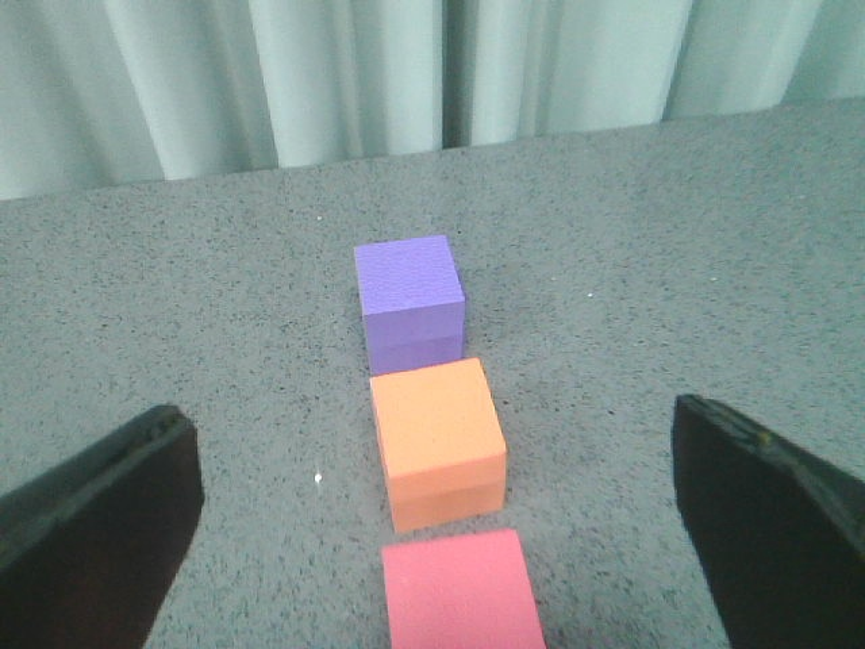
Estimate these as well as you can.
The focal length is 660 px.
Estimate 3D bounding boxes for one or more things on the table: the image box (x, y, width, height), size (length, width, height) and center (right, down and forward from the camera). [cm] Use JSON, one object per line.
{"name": "orange cube", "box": [370, 358, 137, 175], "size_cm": [6.1, 5.9, 6.3], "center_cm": [0.2, 6.7, 35.4]}

